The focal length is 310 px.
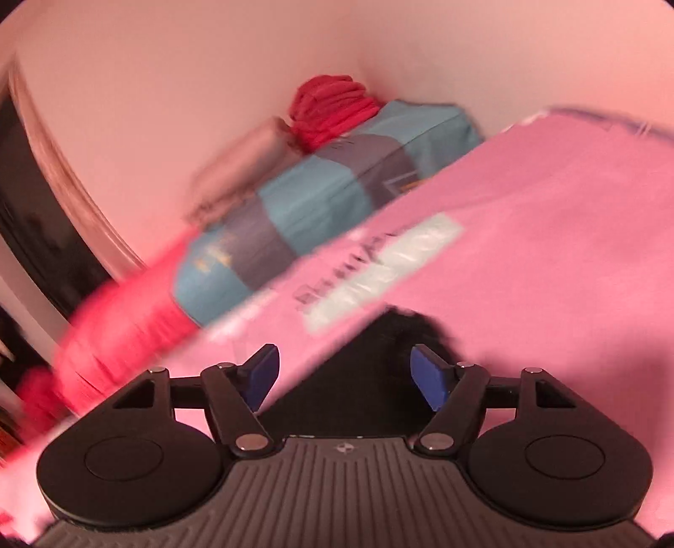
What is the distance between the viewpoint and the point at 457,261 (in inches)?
11.48

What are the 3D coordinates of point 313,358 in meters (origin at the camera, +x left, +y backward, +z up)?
(0.029, -0.300, -0.082)

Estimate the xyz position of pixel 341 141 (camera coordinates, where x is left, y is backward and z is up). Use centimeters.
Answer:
(0.6, -107.0, 47.5)

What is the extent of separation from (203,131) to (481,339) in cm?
137.8

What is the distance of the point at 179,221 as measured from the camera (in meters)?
1.34

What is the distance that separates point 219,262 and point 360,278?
59.3cm

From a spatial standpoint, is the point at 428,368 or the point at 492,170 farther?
the point at 492,170

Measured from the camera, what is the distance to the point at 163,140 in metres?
1.15

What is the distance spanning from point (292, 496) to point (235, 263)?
0.83 meters

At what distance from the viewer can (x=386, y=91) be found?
1152mm

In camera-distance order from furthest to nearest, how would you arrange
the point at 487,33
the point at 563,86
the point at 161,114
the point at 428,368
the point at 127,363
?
the point at 161,114 → the point at 127,363 → the point at 487,33 → the point at 563,86 → the point at 428,368

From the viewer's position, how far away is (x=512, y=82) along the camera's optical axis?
561 mm

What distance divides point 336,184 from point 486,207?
1.840 ft

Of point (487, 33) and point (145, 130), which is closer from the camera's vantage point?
point (487, 33)

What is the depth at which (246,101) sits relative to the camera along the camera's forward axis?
46.36 inches

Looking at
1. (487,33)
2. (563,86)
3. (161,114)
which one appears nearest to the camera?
(563,86)

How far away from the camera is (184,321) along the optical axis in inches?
33.02

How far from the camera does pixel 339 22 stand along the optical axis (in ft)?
3.53

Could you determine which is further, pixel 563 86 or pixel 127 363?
pixel 127 363

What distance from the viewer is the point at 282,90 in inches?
46.81

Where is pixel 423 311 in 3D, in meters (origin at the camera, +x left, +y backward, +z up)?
(-0.070, -0.273, -0.033)

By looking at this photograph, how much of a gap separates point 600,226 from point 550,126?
0.25 m

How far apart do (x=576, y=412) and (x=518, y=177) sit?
1.132 ft
